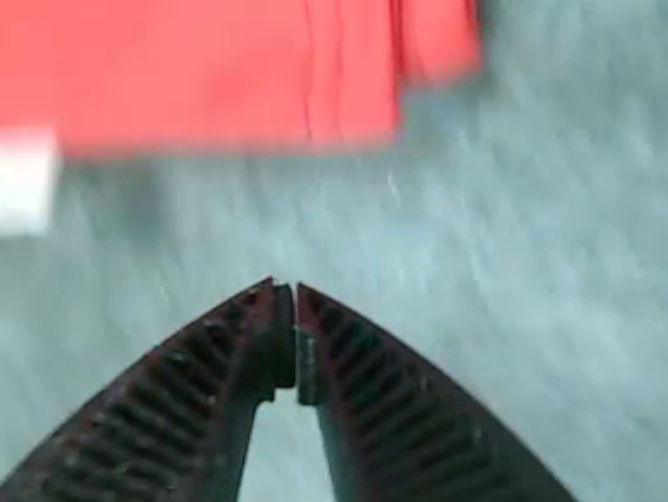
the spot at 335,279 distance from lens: 189 mm
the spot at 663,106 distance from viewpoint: 165 mm
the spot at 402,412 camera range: 103 mm
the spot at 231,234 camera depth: 188 mm
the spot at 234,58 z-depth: 170 mm
